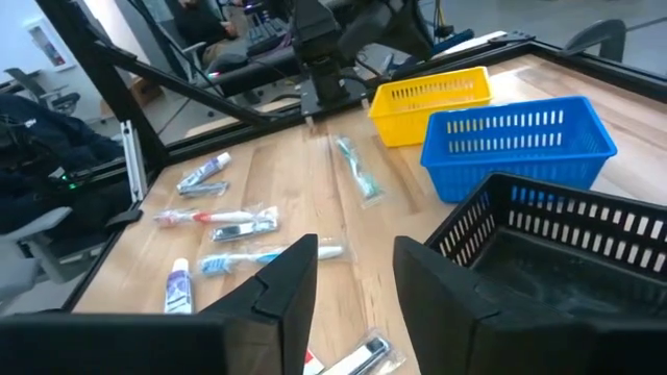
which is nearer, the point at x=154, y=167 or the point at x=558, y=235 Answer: the point at x=558, y=235
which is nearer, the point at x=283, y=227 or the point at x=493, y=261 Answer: the point at x=493, y=261
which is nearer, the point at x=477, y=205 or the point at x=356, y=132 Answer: the point at x=477, y=205
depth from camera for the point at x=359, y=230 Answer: 14.1 inches
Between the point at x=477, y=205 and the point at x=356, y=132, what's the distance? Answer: 11.7 inches
